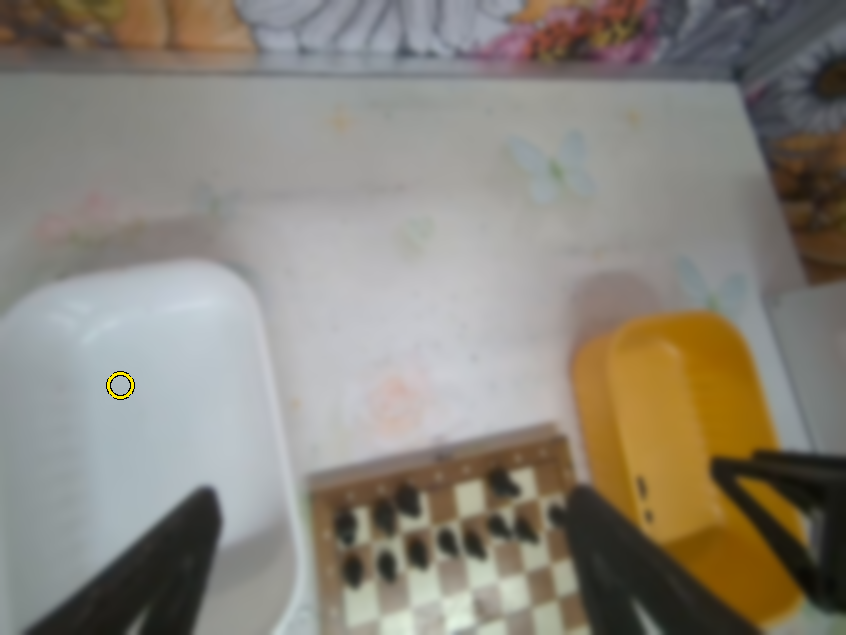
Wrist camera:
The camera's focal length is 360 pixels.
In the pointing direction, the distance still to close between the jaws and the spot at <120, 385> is 6.6 in.
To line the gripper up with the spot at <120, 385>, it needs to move 8.5 in left.
